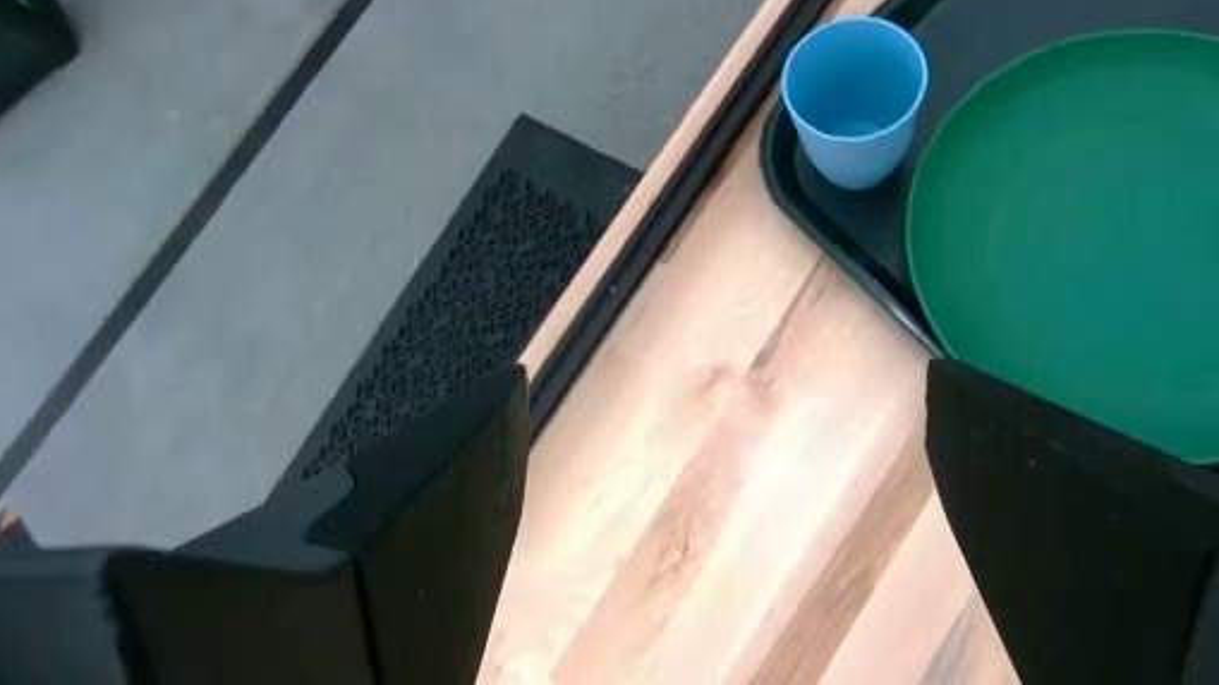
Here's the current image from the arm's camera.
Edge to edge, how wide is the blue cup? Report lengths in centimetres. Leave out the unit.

8.4

